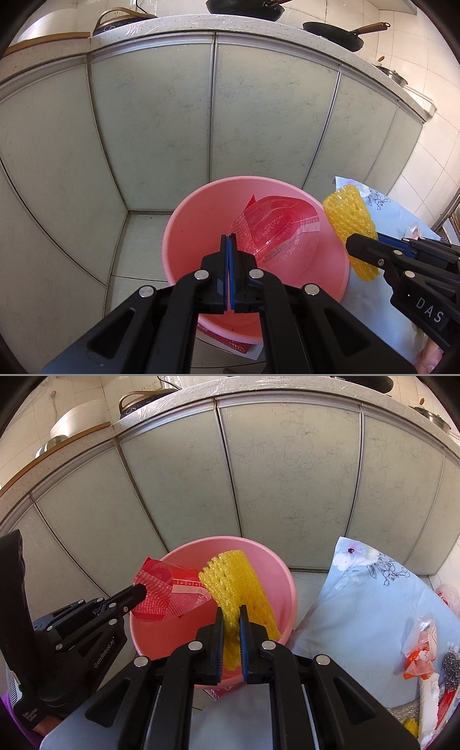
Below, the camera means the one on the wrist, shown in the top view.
The image puts the open pink bucket at column 184, row 230 at a depth of 8.6 in.
In this image, pixel column 275, row 86 is behind the red plastic wrapper at column 276, row 227 by roughly 11.9 in.
A straight line from the open pink bucket at column 184, row 230 to the red plastic wrapper at column 276, row 227 would be 5.1 in long.
In camera coordinates, pixel column 200, row 96 has a depth of 17.2 in.
As far as I can tell, pixel column 131, row 121 is 17.9 in from the camera.
Comparing pixel column 149, row 70 with pixel column 285, row 189, the object at greater depth is pixel column 149, row 70.
Looking at pixel column 155, row 65 and pixel column 264, row 187, the one further back is pixel column 155, row 65.
A straight line from pixel column 149, row 70 to pixel column 264, row 187 would be 17.1 in long.
